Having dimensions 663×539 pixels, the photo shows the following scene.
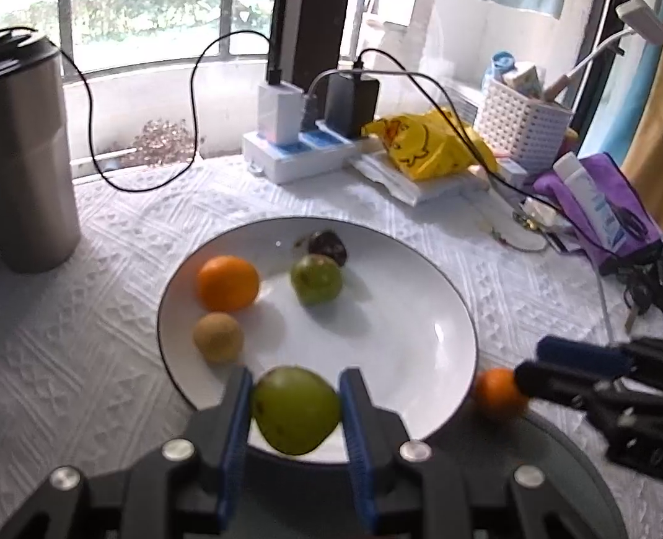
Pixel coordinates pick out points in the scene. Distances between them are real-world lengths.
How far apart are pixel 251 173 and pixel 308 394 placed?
29.3cm

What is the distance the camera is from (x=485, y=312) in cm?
26.9

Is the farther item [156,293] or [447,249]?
[447,249]

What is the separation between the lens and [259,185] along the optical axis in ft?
1.14

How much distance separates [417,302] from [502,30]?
1909mm

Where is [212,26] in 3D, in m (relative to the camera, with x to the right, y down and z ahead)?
(-0.552, -1.218, 1.535)

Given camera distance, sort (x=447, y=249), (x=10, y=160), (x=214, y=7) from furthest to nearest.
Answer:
(x=214, y=7), (x=447, y=249), (x=10, y=160)

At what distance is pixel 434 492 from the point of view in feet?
0.21

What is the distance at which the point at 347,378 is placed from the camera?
11.2 centimetres

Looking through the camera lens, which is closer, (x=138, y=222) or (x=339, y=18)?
(x=138, y=222)

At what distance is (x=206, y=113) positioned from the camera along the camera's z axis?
1.61 meters

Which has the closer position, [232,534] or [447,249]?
[232,534]

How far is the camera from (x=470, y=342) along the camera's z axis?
0.663 feet

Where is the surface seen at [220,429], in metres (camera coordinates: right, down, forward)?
(-0.026, 0.039, 0.084)

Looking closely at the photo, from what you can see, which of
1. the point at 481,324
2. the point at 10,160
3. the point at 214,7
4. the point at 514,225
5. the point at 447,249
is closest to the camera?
the point at 10,160

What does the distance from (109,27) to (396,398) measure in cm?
188.4

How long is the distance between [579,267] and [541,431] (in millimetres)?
216

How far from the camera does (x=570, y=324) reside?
0.27 metres

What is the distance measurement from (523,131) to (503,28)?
63.43 inches

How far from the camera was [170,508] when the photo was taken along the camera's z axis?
5.7 cm

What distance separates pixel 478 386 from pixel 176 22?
1.92 m

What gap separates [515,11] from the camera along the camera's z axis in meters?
1.31

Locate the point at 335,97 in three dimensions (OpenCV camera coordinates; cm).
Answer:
(0.7, -18.3, 37.4)
